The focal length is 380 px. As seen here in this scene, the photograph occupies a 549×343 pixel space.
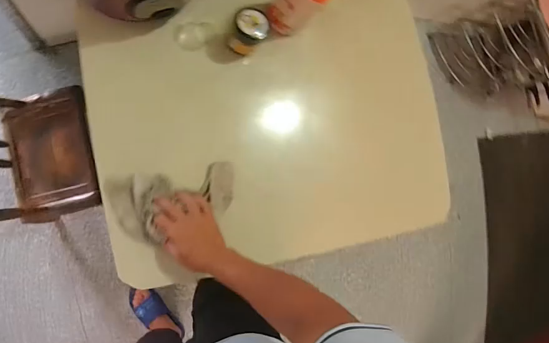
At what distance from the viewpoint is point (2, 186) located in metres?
1.02

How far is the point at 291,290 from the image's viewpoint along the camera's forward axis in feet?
1.53

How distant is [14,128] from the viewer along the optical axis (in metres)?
0.84

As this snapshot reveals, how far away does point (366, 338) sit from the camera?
0.33 m

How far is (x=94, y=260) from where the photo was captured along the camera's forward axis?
1122 mm

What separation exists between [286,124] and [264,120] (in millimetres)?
46

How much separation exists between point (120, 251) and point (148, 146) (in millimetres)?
198

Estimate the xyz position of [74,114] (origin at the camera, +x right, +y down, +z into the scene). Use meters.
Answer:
(-0.511, -0.162, 0.891)

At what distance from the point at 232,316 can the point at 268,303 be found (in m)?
0.34

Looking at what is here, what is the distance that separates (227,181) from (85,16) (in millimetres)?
426

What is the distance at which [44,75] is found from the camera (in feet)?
3.52

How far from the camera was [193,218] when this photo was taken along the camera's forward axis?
2.085ft

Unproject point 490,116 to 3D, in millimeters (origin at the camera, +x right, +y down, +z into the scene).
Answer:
(1039, -290, 1607)

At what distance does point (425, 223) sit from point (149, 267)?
61.5 cm

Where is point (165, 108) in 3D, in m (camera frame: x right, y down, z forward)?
(-0.197, -0.119, 0.680)

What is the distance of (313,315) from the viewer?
43.6 cm

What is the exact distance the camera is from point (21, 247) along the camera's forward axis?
104.2 cm
